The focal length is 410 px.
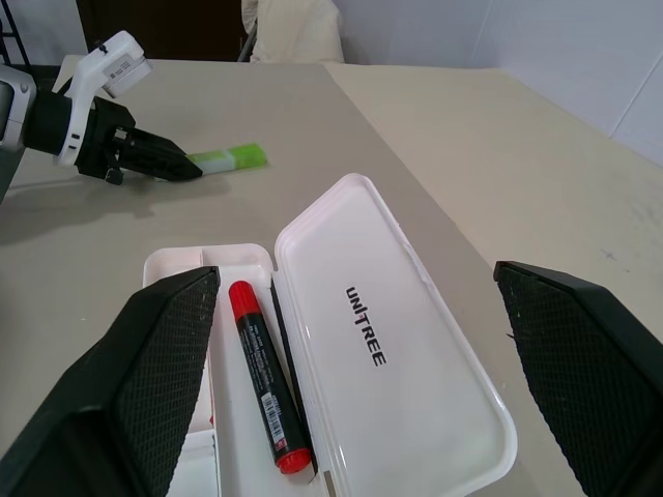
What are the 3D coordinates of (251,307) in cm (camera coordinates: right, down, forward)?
(-5.0, 4.0, 27.3)

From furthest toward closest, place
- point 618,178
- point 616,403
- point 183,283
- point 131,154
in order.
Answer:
1. point 618,178
2. point 131,154
3. point 183,283
4. point 616,403

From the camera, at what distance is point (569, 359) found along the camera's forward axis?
0.239 ft

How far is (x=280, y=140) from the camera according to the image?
480mm

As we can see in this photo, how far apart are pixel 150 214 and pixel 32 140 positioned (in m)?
0.10

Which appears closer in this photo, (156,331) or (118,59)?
(156,331)

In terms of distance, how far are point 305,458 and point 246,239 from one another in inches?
7.39

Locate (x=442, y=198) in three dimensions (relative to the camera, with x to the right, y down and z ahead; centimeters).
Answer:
(12.2, -5.2, 43.2)

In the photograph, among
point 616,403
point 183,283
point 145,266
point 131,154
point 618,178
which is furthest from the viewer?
point 618,178

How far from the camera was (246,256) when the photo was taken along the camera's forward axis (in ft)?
1.03

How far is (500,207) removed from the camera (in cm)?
42.9

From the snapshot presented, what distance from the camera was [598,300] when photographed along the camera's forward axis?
0.236 feet

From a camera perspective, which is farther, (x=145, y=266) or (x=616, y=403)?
(x=145, y=266)

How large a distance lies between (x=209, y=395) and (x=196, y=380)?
0.564 ft

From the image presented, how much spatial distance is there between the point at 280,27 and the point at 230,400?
4.025 feet

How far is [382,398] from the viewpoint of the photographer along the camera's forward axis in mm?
203

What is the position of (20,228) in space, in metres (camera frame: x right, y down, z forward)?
(-0.246, -0.015, 0.325)

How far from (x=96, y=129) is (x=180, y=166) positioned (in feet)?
0.25

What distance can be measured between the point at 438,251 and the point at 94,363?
33.3cm

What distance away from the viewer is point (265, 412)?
0.733ft

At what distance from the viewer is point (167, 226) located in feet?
1.14

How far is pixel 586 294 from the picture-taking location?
0.240ft

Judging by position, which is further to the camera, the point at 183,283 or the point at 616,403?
the point at 183,283
